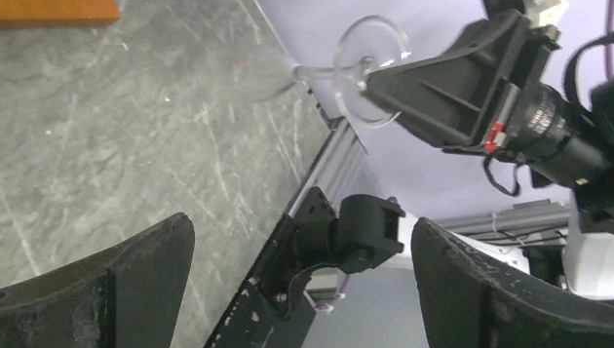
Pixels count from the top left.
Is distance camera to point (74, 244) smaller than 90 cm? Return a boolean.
true
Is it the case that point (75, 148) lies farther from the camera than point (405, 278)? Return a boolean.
false
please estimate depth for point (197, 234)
46 cm
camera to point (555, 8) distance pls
30 cm
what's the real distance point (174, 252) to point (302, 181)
51 cm
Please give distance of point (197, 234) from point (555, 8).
39 cm
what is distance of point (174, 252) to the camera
13 cm
